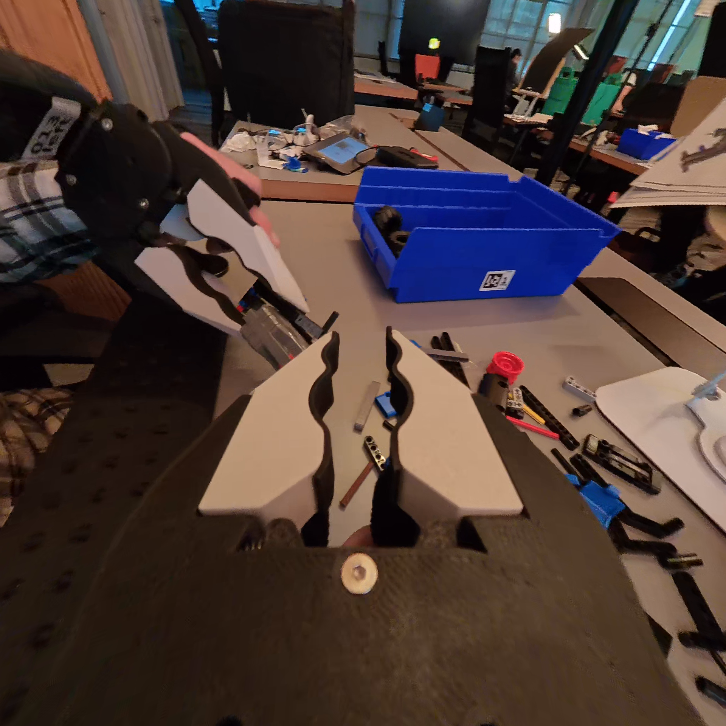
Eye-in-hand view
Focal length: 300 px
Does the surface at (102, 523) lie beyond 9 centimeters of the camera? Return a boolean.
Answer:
true
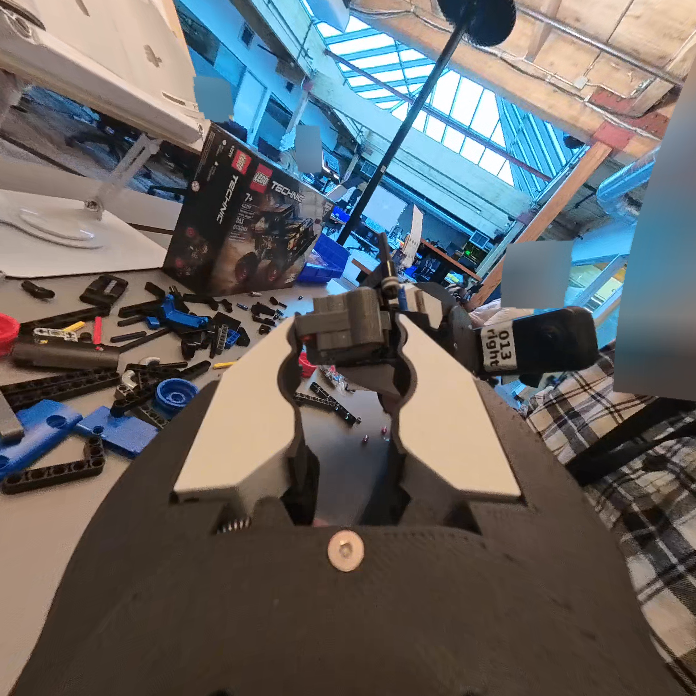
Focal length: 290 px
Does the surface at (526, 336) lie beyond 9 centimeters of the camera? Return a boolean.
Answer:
true
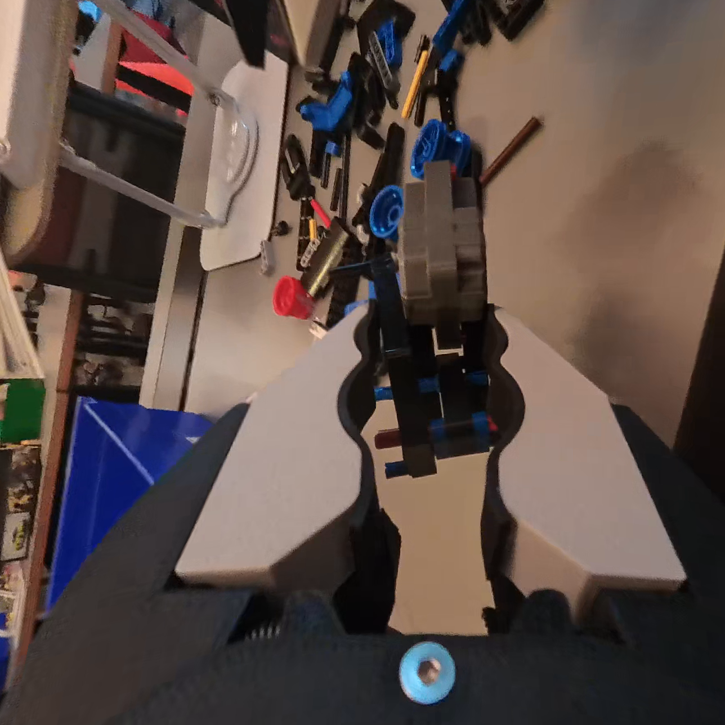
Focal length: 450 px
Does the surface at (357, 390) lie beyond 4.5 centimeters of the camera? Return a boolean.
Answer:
true
